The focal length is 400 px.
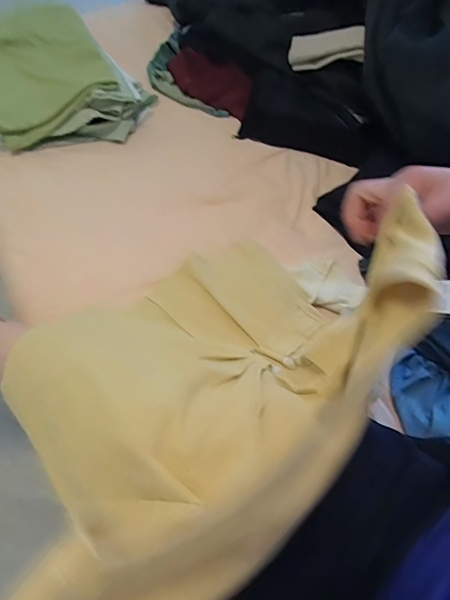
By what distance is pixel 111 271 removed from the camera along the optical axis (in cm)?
69.4

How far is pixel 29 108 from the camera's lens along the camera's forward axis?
81.3cm

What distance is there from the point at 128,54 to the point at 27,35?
28.1 centimetres

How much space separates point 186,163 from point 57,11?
0.48 meters

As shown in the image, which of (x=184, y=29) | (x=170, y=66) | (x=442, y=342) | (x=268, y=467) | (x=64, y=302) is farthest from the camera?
(x=184, y=29)

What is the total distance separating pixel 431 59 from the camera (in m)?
0.58

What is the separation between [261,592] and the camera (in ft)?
1.26

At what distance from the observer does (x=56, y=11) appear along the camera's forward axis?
0.92 metres

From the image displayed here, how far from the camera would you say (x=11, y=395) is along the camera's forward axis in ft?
1.74

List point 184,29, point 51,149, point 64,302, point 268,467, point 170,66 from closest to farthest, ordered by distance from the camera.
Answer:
point 268,467, point 64,302, point 51,149, point 170,66, point 184,29

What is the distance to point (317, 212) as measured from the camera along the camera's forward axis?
28.99 inches

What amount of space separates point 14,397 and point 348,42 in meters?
0.79

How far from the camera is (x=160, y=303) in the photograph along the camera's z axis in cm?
61.8

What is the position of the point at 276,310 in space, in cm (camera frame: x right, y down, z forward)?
(7.9, 1.7, 58.7)

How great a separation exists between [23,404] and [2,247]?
0.35m

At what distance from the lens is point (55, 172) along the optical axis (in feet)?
2.62

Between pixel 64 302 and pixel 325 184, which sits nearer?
pixel 64 302

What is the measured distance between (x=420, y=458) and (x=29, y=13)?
110.7 centimetres

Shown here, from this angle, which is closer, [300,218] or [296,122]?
[300,218]

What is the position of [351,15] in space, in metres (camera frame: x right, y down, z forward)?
(0.228, -0.503, 0.715)

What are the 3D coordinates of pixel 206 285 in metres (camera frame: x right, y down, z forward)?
(-0.025, -0.021, 0.621)

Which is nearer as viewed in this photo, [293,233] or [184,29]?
[293,233]

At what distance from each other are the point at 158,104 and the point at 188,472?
79.9 cm
